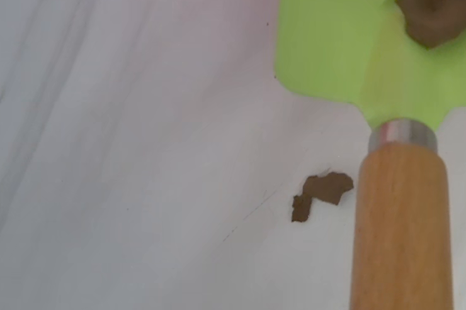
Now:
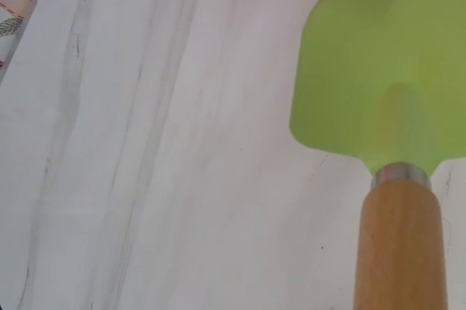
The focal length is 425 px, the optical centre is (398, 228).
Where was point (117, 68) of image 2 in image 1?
out of view
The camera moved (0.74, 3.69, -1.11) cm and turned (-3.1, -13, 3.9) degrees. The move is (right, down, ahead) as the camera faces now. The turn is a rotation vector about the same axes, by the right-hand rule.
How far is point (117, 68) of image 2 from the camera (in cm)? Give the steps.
In image 1: out of view, so can't triangulate
Depth ~ 36.4 cm
